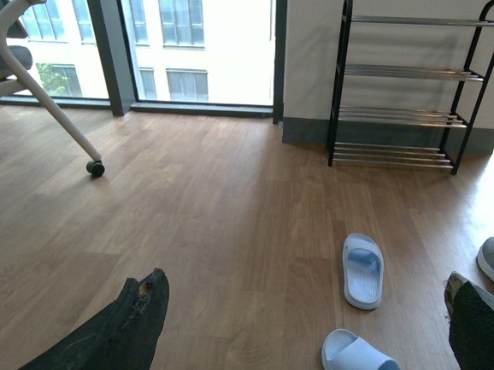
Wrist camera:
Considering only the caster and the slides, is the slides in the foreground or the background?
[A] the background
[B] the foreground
B
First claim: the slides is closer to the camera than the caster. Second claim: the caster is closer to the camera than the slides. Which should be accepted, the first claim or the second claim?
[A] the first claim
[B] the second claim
A
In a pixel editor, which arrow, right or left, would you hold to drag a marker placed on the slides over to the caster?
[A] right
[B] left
B
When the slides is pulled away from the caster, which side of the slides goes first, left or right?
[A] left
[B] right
B
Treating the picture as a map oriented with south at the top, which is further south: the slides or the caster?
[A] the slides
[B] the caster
B
